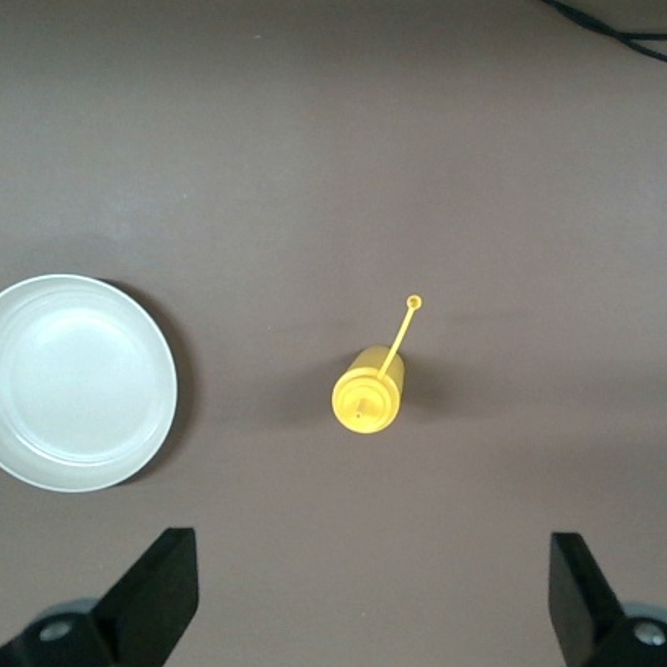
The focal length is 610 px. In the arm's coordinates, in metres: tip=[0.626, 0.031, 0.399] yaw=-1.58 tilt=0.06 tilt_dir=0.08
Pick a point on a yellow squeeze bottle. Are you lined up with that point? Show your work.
Yellow squeeze bottle: pixel (368, 390)
Spot straight below the gripper: (403, 382)
Gap right in the picture ≈ -0.023 m
Gap up in the picture ≈ 0.004 m
Picture right, in the arm's axes = (cos(yaw), sin(yaw)) = (cos(-1.58), sin(-1.58)) = (-0.009, -1.000)
Picture up, in the arm's axes = (-sin(yaw), cos(yaw)) = (1.000, -0.009)
Move = gap right × picture right + gap up × picture up = -0.023 × (-0.009, -1.000) + 0.004 × (1.000, -0.009) = (0.004, 0.023) m
New position = tip + move = (0.626, 0.031) + (0.004, 0.023) = (0.630, 0.054) m
Distance to move = √(0.004² + 0.023²) = 0.023 m
Lined up (within 0.02 m)? 0.023 ≥ 0.02, so no
